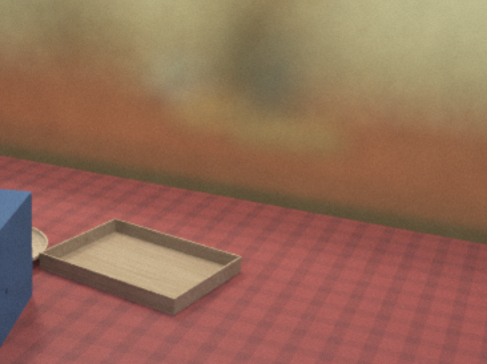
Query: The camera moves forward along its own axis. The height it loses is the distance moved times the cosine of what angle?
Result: 71 deg
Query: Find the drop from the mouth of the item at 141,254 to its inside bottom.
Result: 0.7in
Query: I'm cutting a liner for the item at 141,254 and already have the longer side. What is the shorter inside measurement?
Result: 5.5in
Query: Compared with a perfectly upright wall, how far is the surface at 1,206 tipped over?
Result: 90 deg
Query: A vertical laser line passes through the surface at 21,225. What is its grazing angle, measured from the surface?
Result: 0 deg
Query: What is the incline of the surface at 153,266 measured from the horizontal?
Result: 0 deg
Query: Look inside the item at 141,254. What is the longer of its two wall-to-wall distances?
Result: 7.4in
